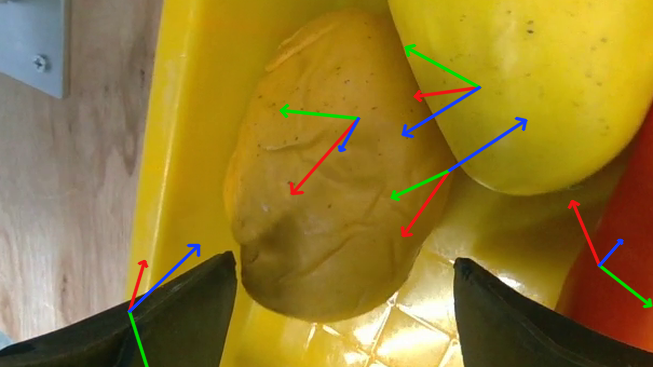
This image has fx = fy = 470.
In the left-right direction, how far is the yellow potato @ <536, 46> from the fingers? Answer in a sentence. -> Measured left/right from the fingertips, the yellow potato @ <536, 46> sits 1.5 inches right.
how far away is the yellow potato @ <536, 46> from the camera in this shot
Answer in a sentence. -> Relative to the camera, the yellow potato @ <536, 46> sits at a depth of 3.4 inches.
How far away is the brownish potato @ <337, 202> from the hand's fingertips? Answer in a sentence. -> From the fingertips, the distance to the brownish potato @ <337, 202> comes to 1.5 inches.
